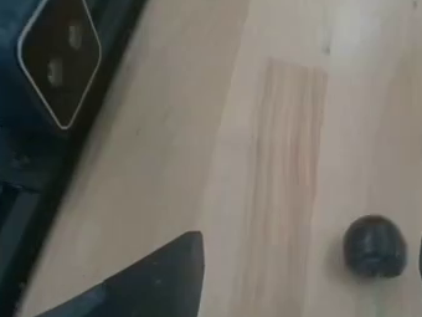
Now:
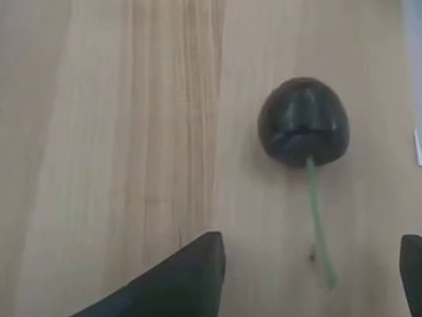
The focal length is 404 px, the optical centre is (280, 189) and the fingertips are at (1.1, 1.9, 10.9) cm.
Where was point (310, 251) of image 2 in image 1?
out of view
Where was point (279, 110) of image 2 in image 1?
[359, 236]
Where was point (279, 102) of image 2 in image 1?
[359, 231]
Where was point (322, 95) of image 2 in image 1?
[389, 230]
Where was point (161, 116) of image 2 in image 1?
[271, 226]
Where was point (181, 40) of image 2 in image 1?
[288, 169]
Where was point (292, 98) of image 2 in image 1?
[368, 230]
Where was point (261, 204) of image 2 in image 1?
[337, 301]
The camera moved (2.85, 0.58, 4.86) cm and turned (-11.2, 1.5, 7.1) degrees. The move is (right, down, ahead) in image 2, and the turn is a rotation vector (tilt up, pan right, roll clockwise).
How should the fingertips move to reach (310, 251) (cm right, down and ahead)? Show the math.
Match in image 1: out of view, so can't triangulate
Depth ≈ 10.7 cm
Right of the camera = (x - centre x) * depth / focal length = (310 - 280) * 10.7 / 404 = 0.8 cm
Down from the camera = (y - centre y) * depth / focal length = (251 - 189) * 10.7 / 404 = 1.6 cm
From the fingertips = (right, down, depth) - fingertips = (0.8, 1.6, 10.7) - (1.1, 1.9, 10.9) = (-0.3, -0.3, -0.2) cm
Is that point where the fingertips would close? yes
